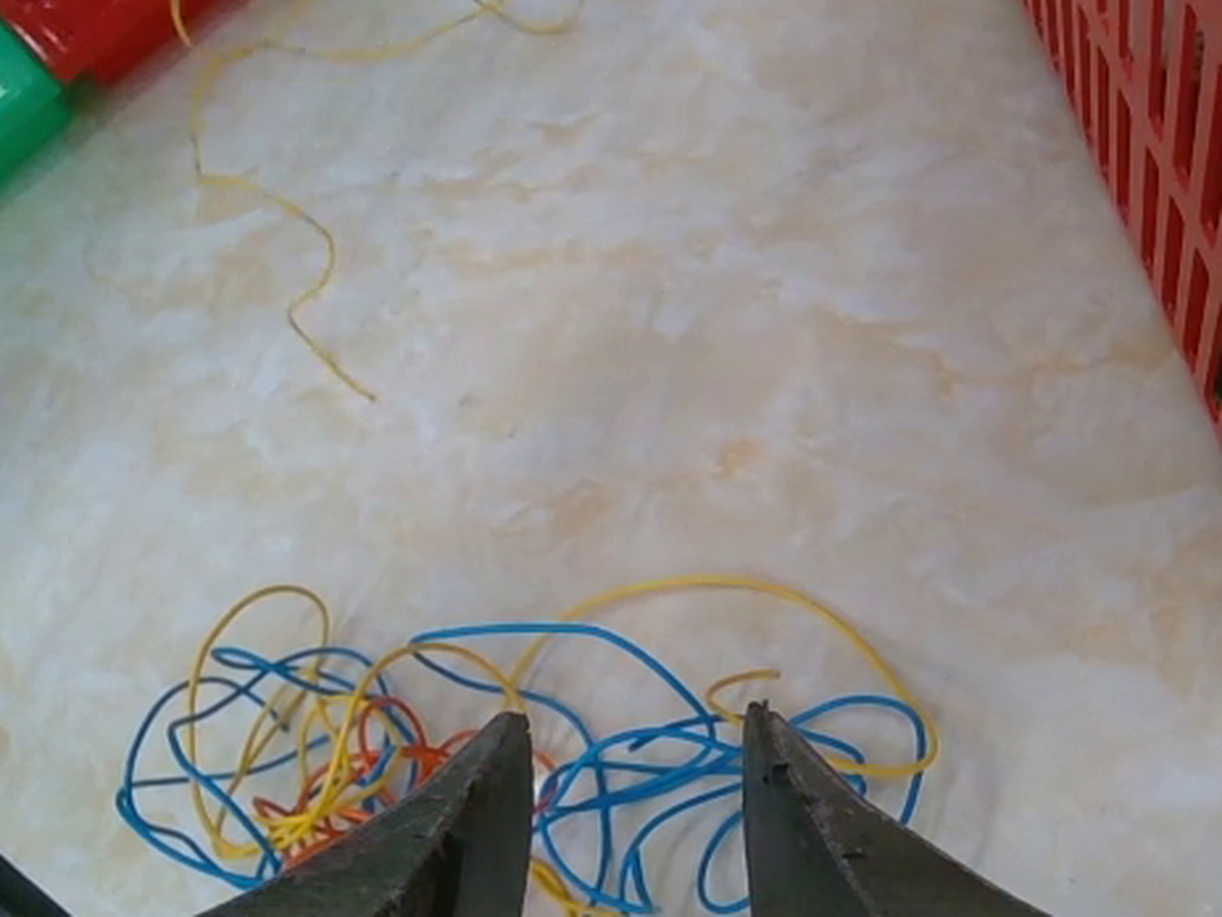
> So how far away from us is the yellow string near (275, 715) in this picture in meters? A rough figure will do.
0.31 m
